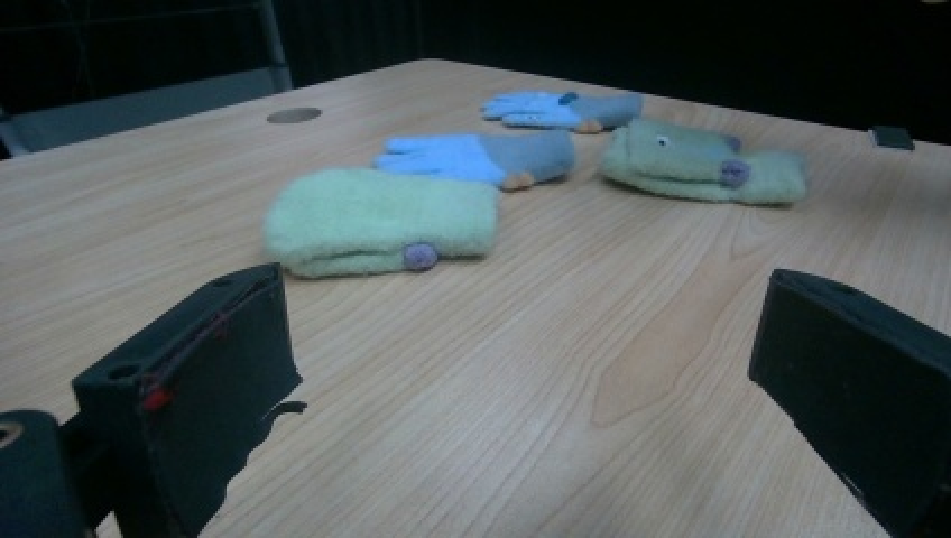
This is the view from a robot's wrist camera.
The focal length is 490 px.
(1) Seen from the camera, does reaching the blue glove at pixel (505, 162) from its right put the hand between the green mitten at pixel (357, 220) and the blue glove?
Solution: No
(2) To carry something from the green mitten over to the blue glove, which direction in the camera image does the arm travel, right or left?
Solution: Right
